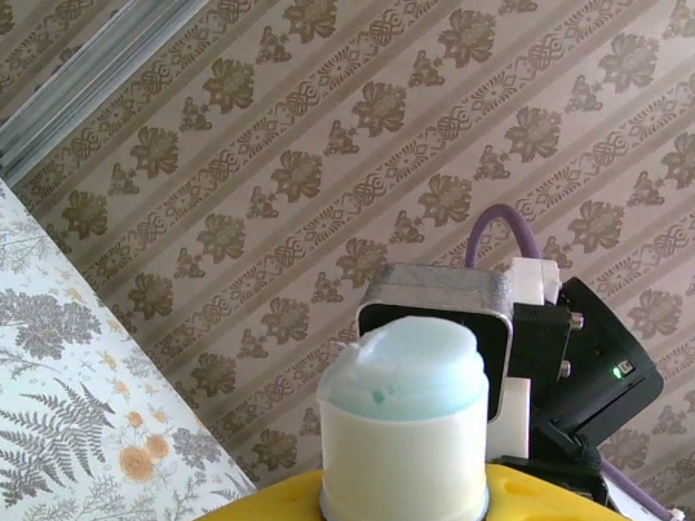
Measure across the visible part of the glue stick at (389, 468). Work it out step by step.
Real span ≈ 2.2 cm
Opposite edges: (323, 468), (483, 468)
Span in pixels = 483 - 323 = 160 px
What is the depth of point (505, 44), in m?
0.606
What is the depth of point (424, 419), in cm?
6.0
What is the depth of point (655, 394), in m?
0.242
